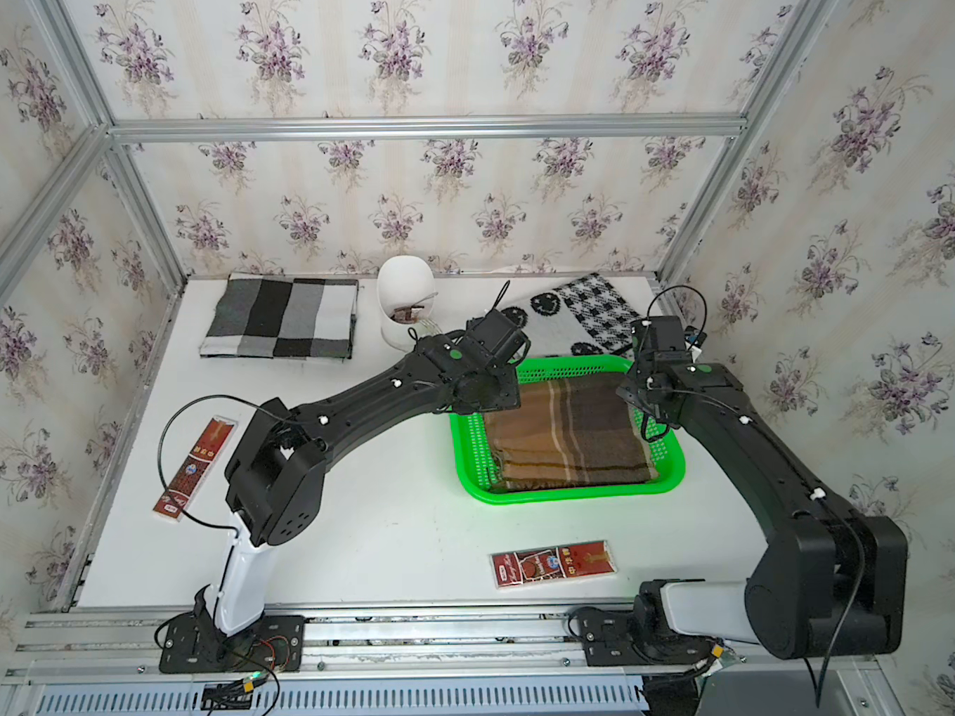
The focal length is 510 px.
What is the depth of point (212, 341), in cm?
108.8
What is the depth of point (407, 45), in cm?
88.7
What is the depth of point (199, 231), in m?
1.166
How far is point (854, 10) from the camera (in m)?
0.772
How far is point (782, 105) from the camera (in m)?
0.917
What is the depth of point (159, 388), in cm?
104.9
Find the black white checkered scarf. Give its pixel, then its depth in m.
(256, 316), 1.122 m
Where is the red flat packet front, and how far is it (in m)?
(586, 558), 0.809 m
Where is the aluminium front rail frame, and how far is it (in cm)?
(367, 662), 73.7 cm
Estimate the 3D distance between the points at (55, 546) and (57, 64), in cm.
78.8
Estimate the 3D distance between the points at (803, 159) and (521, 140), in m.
0.481
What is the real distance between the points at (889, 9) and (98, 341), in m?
1.366
